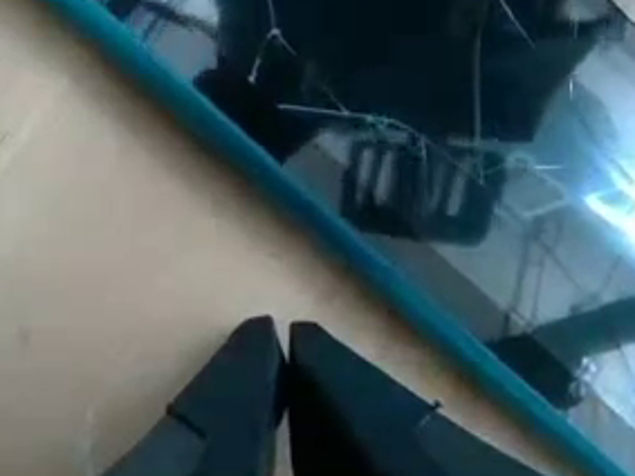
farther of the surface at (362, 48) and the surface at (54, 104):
The surface at (362, 48)
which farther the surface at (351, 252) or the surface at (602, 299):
The surface at (602, 299)
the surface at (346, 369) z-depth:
9 centimeters
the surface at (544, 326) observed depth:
14 centimeters
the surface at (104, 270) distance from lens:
9 centimeters
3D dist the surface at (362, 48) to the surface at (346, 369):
7 centimeters
